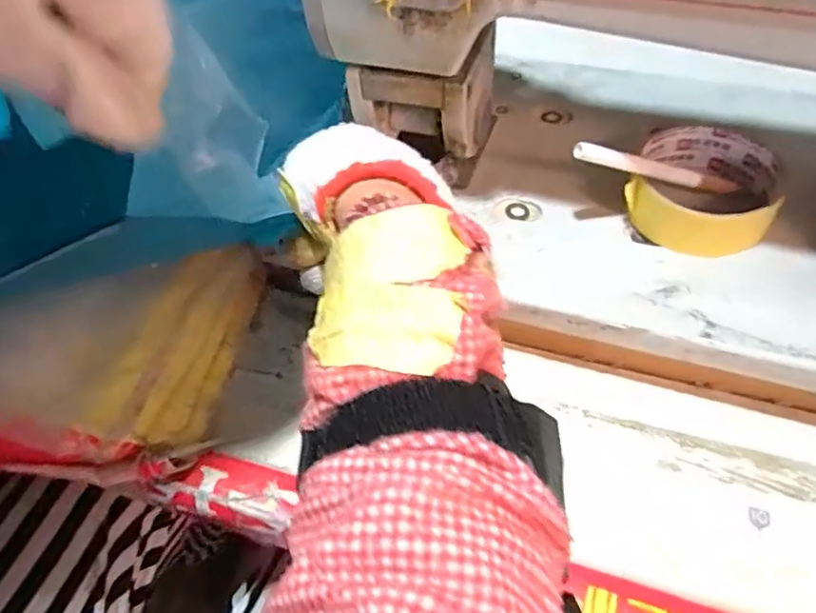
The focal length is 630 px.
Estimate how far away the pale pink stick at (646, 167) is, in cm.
34.7
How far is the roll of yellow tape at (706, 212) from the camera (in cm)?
36.2
